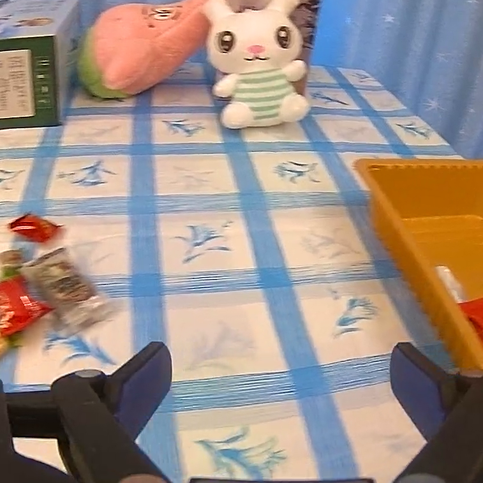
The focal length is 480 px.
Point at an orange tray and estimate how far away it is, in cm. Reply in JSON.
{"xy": [466, 215], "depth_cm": 55.7}
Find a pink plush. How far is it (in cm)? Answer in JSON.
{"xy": [133, 46], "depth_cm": 59.5}
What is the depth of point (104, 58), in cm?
59.4
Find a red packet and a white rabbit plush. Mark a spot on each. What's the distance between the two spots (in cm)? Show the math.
Red packet: pixel (9, 299), depth ≈ 32.6 cm
White rabbit plush: pixel (254, 46), depth ≈ 57.3 cm
Difference in the image plane ≈ 34.0 cm
Depth difference = 57.3 - 32.6 = 24.7 cm
Straight-line distance = √(difference in the image plane² + depth difference²) = √(34.0² + 24.7²) = 42.0 cm
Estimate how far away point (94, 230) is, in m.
0.442
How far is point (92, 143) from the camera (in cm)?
55.6
